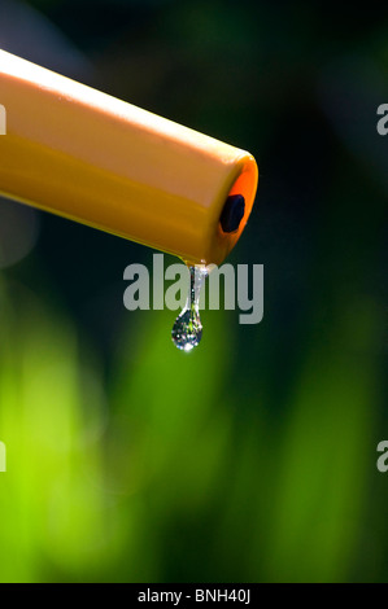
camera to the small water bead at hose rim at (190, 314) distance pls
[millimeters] 153 millimeters
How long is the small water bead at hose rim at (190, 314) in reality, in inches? 0.5 inches
